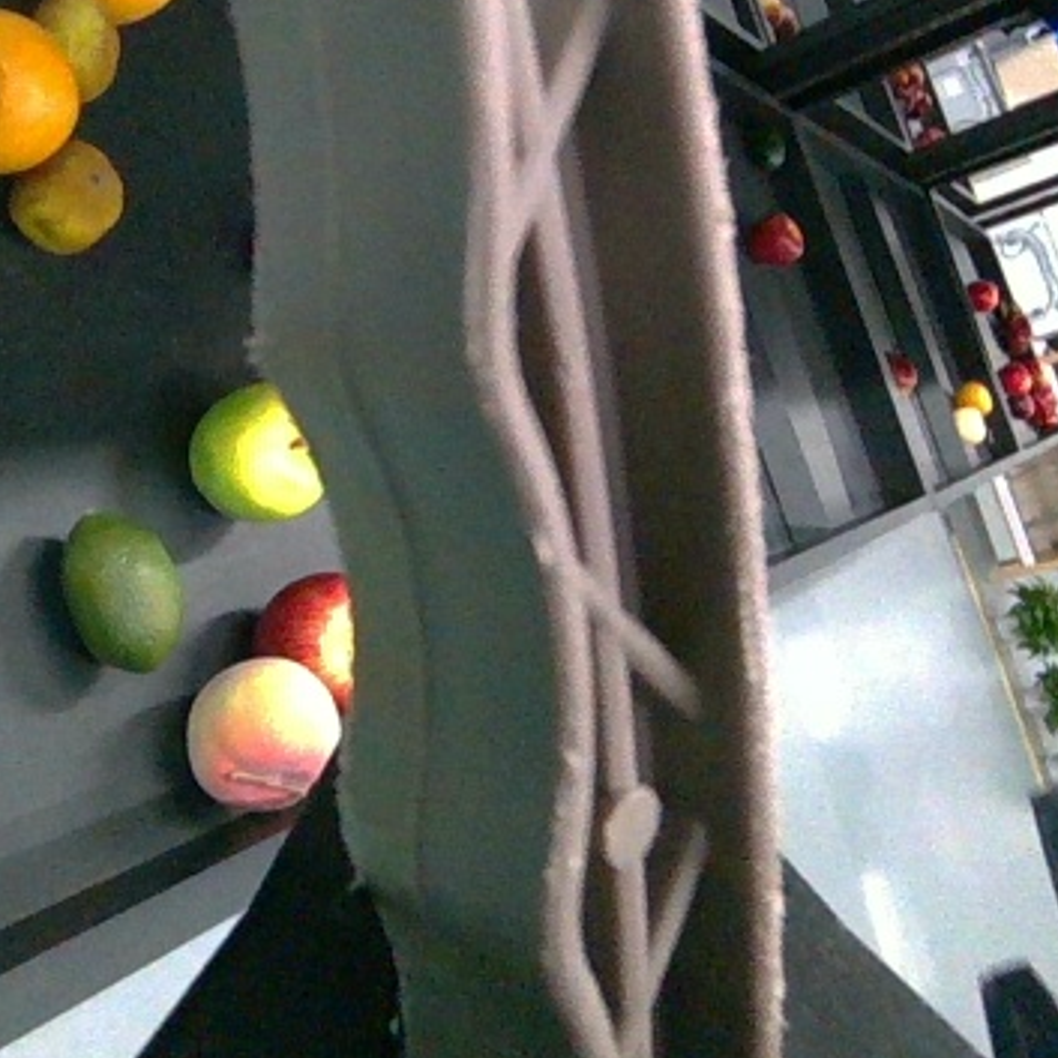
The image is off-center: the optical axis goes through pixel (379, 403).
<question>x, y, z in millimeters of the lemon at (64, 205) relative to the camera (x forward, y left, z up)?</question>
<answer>620, 163, 100</answer>
